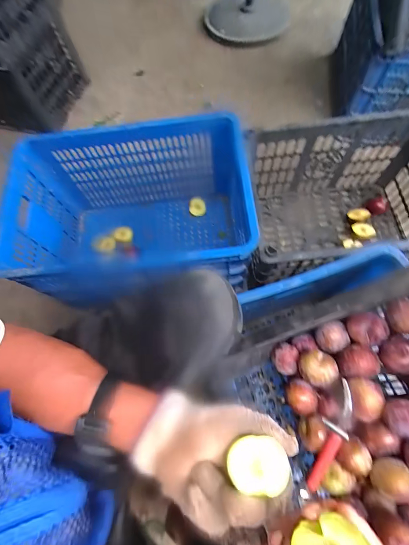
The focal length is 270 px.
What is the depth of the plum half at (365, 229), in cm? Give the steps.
Edges: (352, 231), (375, 231)
Actual span ≈ 7.2 cm
Span in pixels = 375 - 352 = 23 px
Depth = focal length × actual span / span in pixels = 270 × 7.2 / 23 = 84.5 cm
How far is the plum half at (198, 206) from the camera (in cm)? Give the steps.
Edges: (197, 197), (197, 217)
Actual span ≈ 6.5 cm
Span in pixels = 217 - 197 = 20 px
Depth = focal length × actual span / span in pixels = 270 × 6.5 / 20 = 87.8 cm
